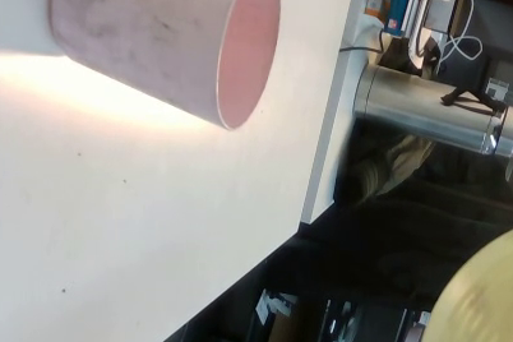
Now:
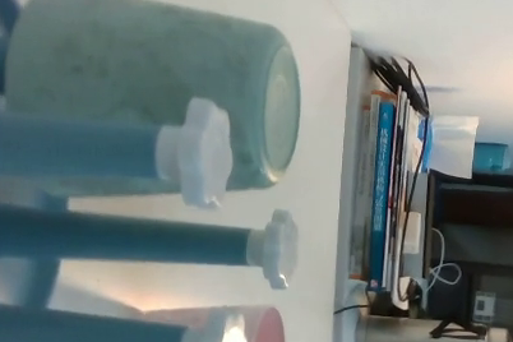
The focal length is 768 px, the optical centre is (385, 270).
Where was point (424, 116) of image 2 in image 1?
out of view
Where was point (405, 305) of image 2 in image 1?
[419, 63]
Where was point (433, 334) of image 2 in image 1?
[444, 101]
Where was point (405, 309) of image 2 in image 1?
[418, 67]
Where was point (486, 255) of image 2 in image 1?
[509, 40]
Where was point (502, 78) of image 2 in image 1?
out of view
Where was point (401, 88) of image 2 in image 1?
out of view
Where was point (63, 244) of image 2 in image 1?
out of view
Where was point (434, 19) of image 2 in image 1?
out of view
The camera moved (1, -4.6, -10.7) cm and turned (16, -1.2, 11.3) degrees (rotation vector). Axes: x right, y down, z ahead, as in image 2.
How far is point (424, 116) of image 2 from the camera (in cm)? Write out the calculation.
In image 1: out of view, so can't triangulate
Depth by eye ≈ 125.7 cm
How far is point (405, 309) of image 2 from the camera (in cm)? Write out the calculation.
In image 1: (418, 67)
Lens distortion: small
Corrected for the turn = (418, 67) rotated by (-16, 1.2, -11.3) degrees = (414, 281)
Parallax in y = 281 − 309 = -28 px
Pixels from centre = 281 − 270 = 11 px
Depth = (focal length × move down − pixels from centre × move ahead) ÷ parallax = (768 × (-4.6) − 11 × (-10.7)) ÷ (-28) = (-3532.8 − (-117.7)) ÷ (-28) = -3415.1 ÷ (-28) = 122.0 cm
